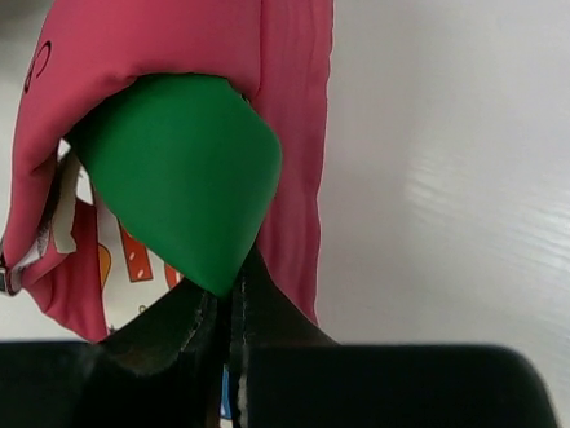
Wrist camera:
Input: Which of the point at (495, 226) and the point at (0, 268) is at the greater distance from the camera?
Output: point at (495, 226)
Input: whats closer to the camera the point at (527, 257) or the point at (129, 14)
Output: point at (129, 14)
Input: From this vantage point, how far off is the point at (191, 172) (millimetres)?
Output: 105
Input: Tell me the distance from the viewpoint to the point at (410, 188). Give it in millimetres.
Output: 260
